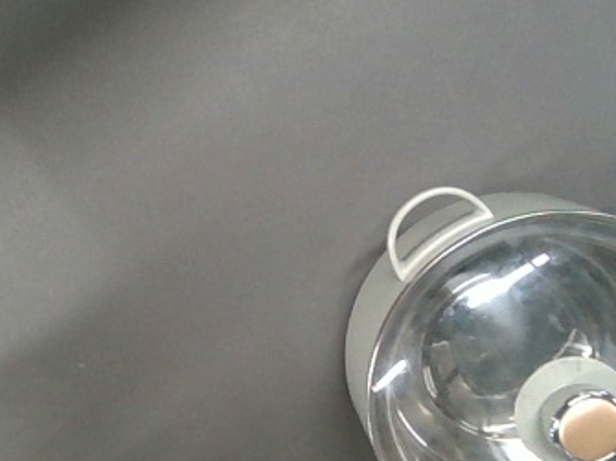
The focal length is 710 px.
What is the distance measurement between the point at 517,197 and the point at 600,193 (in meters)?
0.095

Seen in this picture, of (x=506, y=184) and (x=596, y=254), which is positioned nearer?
(x=596, y=254)

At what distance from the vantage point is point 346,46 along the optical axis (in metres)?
0.567

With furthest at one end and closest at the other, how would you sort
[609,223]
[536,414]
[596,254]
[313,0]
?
[313,0]
[596,254]
[609,223]
[536,414]

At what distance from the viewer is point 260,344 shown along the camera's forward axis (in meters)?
0.585

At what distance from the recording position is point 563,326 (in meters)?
0.568

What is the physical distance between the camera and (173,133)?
0.565 metres

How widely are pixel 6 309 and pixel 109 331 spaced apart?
0.088 meters

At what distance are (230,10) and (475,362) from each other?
1.111ft

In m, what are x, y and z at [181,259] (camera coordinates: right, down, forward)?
(-0.104, 0.024, 0.575)

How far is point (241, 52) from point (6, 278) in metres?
0.265

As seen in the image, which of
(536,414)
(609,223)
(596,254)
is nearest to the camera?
(536,414)

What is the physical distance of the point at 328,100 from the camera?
1.870 feet

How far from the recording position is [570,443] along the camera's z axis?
0.406 m

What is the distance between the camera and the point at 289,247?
0.579 m

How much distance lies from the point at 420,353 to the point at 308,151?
18.1 cm

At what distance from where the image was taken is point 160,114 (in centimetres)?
56.4

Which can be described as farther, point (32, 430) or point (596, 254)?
point (32, 430)

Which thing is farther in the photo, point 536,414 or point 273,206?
point 273,206

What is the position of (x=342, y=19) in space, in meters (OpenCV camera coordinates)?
(0.026, -0.163, 0.565)

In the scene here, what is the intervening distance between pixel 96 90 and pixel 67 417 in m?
0.274

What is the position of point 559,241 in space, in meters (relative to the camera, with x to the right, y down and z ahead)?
(0.169, 0.008, 0.496)

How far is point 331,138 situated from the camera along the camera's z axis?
573mm
